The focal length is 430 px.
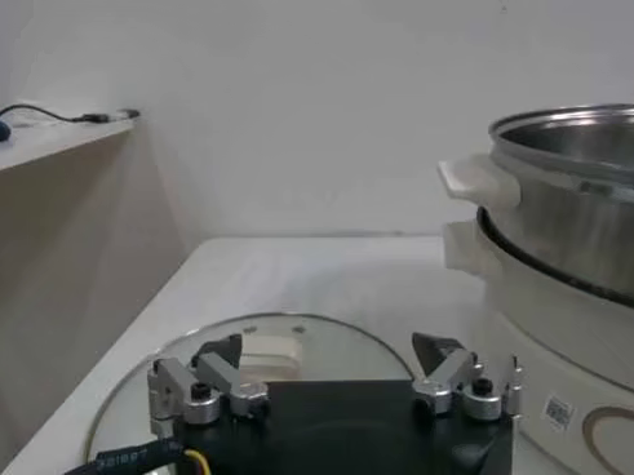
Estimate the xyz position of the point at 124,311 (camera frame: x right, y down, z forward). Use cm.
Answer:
(-37.2, 14.3, 80.5)

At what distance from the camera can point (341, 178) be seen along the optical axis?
675mm

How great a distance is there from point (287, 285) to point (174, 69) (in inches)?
14.52

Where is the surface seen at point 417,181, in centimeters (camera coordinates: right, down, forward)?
(15.6, -8.7, 66.5)

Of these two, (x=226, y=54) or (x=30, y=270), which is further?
(x=30, y=270)

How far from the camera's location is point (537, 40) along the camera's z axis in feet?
1.887

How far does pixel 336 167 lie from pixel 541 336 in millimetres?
440

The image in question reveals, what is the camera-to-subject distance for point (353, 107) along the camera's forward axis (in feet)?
2.070

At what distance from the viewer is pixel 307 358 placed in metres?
0.420

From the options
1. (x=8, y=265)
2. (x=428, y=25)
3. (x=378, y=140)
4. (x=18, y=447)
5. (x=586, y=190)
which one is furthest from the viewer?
(x=18, y=447)

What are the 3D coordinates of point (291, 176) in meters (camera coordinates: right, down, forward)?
(-0.042, -0.098, 0.680)

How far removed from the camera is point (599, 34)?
1.853 feet

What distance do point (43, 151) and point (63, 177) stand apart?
0.850 ft

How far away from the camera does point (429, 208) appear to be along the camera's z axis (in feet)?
2.230

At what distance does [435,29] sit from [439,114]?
11.4cm

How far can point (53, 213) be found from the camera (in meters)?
0.737

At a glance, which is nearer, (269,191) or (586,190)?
(586,190)

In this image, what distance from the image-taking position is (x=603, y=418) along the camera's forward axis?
9.99 inches

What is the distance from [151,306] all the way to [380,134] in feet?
1.328

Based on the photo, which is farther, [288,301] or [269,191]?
[269,191]

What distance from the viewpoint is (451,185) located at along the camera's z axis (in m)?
0.294

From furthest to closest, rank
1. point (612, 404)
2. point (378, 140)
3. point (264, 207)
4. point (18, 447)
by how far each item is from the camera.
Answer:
1. point (18, 447)
2. point (264, 207)
3. point (378, 140)
4. point (612, 404)

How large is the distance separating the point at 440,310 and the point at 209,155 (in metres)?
0.425
